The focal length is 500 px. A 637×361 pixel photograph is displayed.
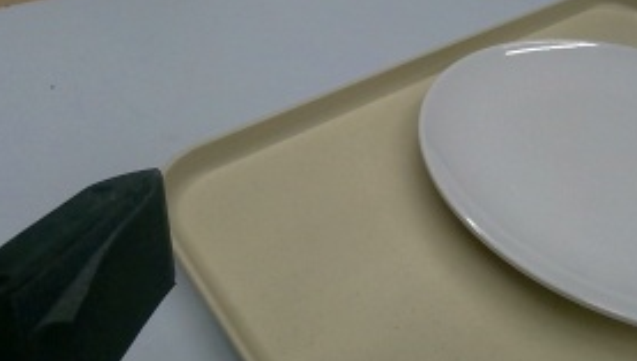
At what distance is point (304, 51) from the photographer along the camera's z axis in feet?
1.068

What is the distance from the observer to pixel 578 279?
0.613ft

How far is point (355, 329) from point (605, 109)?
0.202 meters

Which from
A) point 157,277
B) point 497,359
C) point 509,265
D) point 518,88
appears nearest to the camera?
point 157,277

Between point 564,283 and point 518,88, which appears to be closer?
point 564,283

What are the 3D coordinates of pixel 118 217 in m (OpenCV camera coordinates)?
(-0.029, 0.005, 0.076)

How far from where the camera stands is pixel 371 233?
8.35 inches

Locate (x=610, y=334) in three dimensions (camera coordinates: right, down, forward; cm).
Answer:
(10.8, 5.7, 17.6)

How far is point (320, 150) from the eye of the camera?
0.822 feet

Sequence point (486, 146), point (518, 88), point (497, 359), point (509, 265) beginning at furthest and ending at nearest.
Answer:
1. point (518, 88)
2. point (486, 146)
3. point (509, 265)
4. point (497, 359)

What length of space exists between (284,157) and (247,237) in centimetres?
5.2

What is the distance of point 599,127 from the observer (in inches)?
10.29

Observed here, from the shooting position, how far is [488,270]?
198 millimetres

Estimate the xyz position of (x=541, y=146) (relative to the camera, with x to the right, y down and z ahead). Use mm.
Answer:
(117, -18, 252)

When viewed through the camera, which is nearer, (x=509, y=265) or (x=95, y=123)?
(x=509, y=265)

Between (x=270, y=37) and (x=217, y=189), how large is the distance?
0.488 feet

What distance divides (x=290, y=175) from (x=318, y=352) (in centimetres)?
9.0

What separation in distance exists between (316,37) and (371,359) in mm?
232

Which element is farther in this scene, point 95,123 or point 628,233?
point 95,123

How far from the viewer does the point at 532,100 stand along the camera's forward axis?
280mm

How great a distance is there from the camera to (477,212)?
8.44 inches

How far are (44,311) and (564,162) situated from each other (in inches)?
9.50

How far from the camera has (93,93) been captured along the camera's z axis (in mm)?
290
